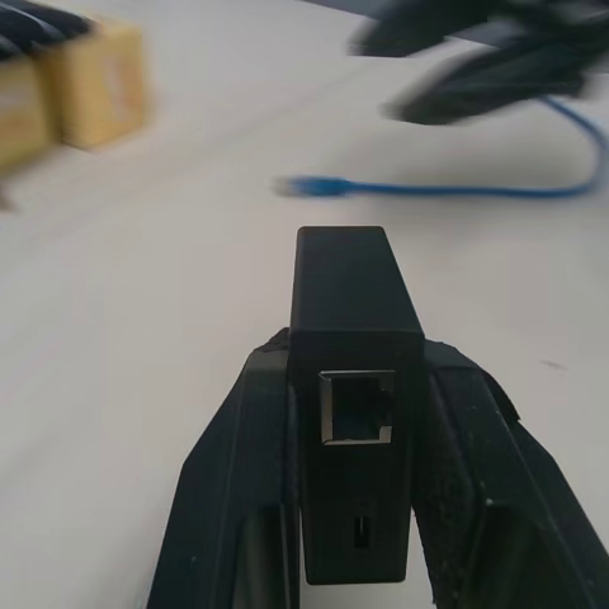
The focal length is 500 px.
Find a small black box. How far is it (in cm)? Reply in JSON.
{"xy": [355, 420], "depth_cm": 7.5}
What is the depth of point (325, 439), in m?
0.076
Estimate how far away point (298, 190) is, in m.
0.281
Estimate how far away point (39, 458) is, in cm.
14.8
